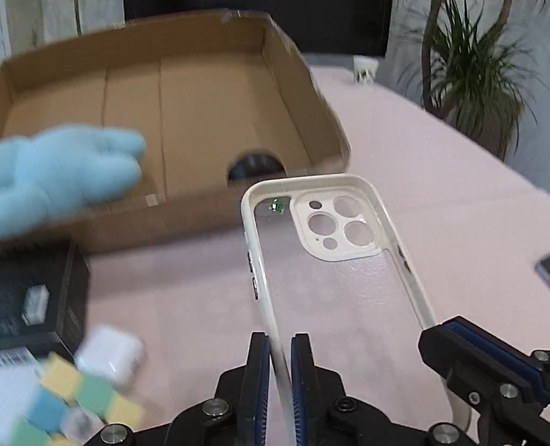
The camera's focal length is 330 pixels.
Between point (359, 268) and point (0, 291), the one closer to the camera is point (359, 268).
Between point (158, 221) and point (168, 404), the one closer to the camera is point (168, 404).
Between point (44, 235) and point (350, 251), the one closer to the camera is point (350, 251).
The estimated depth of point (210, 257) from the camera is 27.7 cm.
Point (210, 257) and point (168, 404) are 13.3 cm apart.
